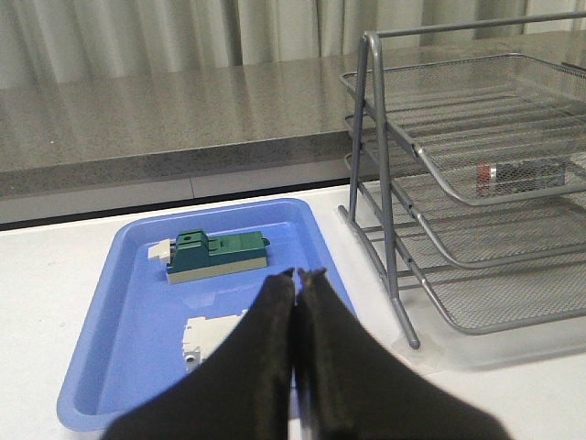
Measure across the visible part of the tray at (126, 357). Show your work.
Actual span ≈ 29.5 cm
Edge pixels: (77, 344), (319, 230)
Apparent span = √((319 - 77)² + (344 - 230)²) = 268 px
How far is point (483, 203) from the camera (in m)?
0.349
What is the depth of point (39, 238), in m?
0.668
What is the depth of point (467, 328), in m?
0.389
